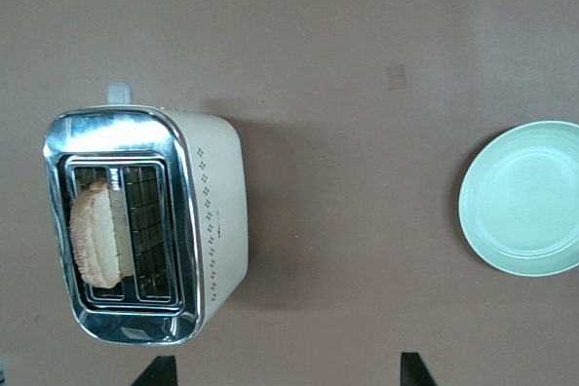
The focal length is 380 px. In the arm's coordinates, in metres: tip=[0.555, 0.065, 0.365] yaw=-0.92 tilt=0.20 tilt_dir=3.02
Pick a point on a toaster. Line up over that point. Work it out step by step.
Toaster: pixel (147, 220)
Spot straight below the gripper: (344, 202)
Gap right in the image: about -0.191 m
Gap up in the image: about 0.011 m, after correcting for the viewing angle (in raw pixels, the point is below the landing spot)
Image right, in the arm's axes = (cos(yaw), sin(yaw)) = (cos(-0.92), sin(-0.92)) = (0.606, -0.796)
Image up, in the arm's axes = (-sin(yaw), cos(yaw)) = (0.796, 0.606)
Move = gap right * image right + gap up * image up = -0.191 * (0.606, -0.796) + 0.011 * (0.796, 0.606) = (-0.107, 0.159) m
New position = tip + move = (0.555, 0.065) + (-0.107, 0.159) = (0.448, 0.224) m
Distance to move = sqrt((-0.107)^2 + 0.159^2) = 0.192 m
Lined up before moving (within 0.02 m)? 0.192 >= 0.02, so no
